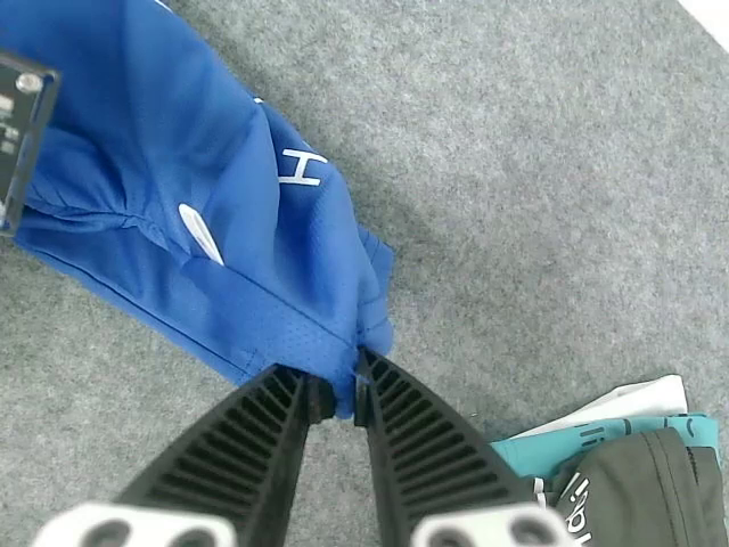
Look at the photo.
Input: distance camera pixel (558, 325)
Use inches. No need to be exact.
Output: 13 inches
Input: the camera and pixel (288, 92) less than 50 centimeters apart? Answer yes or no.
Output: Yes
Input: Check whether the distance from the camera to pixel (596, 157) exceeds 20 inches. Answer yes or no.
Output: No
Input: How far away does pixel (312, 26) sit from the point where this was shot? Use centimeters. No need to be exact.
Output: 28 centimeters
